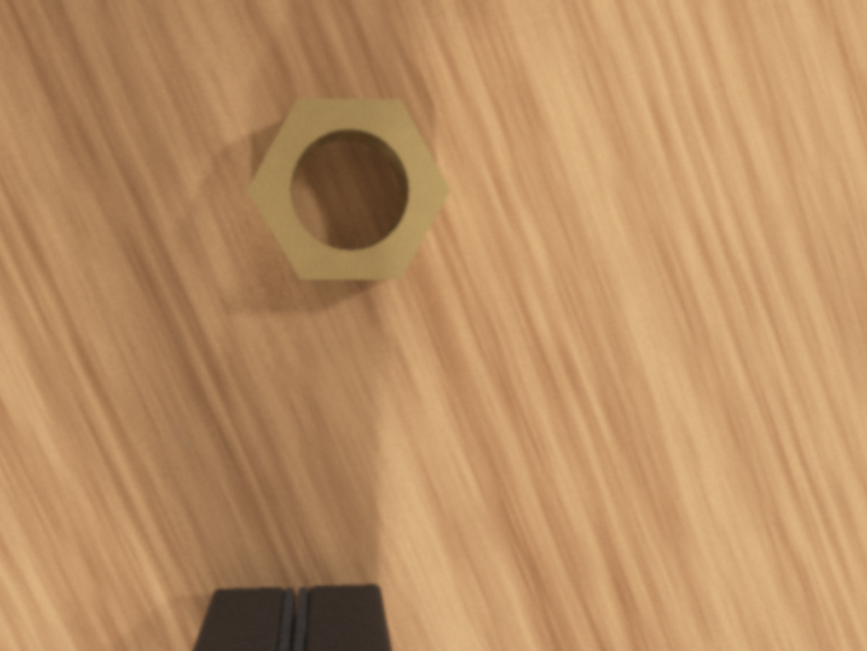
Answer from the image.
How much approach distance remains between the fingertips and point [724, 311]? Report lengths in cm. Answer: 2.1 cm.
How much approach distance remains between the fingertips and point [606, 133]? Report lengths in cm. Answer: 2.8 cm.
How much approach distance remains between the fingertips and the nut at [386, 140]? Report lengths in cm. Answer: 1.6 cm.
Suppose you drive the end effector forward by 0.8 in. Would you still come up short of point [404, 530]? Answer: No.
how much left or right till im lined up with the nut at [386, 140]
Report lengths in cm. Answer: Right by 1.1 cm.
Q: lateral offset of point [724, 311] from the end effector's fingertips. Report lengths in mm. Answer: Right by 54 mm.
